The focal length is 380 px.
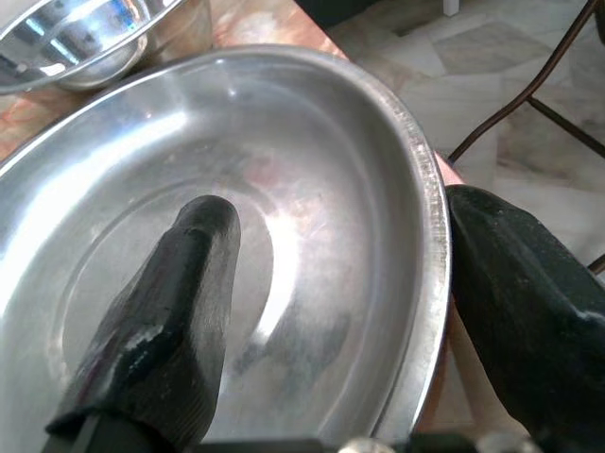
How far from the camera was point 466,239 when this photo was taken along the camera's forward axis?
0.247 feet

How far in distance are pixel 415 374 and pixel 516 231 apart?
0.105ft

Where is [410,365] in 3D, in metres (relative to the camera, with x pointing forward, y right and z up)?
(0.070, 0.021, -0.026)

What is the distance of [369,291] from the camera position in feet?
0.350

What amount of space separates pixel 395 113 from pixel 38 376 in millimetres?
162

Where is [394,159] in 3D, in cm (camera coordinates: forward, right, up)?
(14.1, 3.5, 2.4)

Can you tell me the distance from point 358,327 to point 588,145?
0.989m

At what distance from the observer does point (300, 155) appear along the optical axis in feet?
0.477

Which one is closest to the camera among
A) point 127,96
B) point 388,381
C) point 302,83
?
point 388,381

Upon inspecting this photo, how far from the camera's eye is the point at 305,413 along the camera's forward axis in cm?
9.8

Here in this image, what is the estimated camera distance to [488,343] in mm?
70

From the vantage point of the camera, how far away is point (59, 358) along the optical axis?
0.460ft

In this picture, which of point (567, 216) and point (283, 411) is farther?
point (567, 216)

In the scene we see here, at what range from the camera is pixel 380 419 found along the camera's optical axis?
0.229ft

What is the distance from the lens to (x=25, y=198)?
6.66 inches

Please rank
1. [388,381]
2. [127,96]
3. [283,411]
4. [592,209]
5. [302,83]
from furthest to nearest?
[592,209], [127,96], [302,83], [283,411], [388,381]

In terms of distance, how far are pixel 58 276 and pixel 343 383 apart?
0.438 feet

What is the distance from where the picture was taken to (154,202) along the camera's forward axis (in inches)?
6.82

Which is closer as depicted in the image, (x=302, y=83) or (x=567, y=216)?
(x=302, y=83)

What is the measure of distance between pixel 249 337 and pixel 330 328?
2.7cm

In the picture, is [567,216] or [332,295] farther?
[567,216]

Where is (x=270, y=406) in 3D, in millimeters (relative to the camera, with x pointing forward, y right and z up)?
(105, -8, -50)

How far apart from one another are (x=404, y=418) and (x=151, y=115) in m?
0.165
